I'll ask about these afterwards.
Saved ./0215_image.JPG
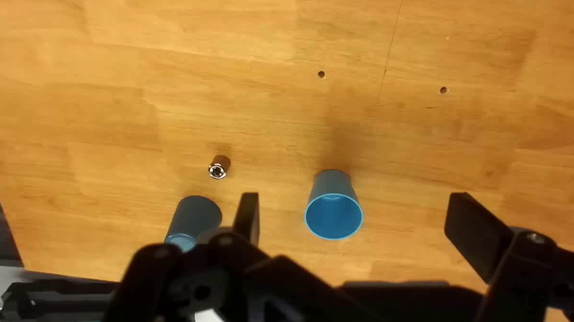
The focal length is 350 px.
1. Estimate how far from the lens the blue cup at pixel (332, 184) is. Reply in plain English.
46.8 cm.
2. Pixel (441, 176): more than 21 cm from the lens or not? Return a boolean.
true
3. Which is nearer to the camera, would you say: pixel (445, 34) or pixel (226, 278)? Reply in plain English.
Should be pixel (226, 278).
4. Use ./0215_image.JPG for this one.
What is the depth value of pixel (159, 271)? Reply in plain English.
9.6 cm or so.
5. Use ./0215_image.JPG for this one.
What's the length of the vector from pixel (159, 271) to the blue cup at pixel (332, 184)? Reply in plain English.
About 38.4 cm, straight-line.
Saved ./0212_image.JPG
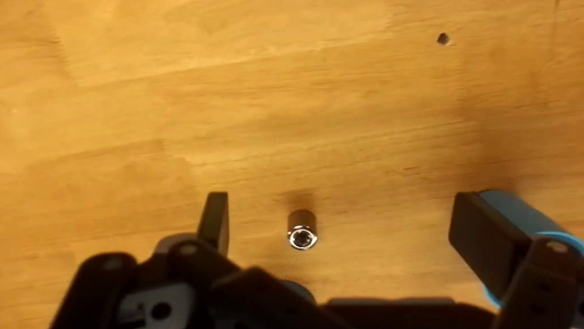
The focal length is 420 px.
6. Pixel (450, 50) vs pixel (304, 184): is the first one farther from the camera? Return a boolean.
false
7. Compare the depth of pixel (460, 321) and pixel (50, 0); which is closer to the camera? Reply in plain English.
Pixel (460, 321), it seems.
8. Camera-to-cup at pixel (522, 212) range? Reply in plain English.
Somewhere near 33.3 cm.
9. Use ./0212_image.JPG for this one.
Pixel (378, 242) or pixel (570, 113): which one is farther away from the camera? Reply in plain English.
It would be pixel (378, 242).
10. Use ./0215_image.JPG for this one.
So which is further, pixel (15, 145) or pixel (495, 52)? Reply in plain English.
Farther: pixel (15, 145)
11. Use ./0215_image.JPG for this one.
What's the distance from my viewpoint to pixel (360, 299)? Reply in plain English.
Maybe 8.6 cm.
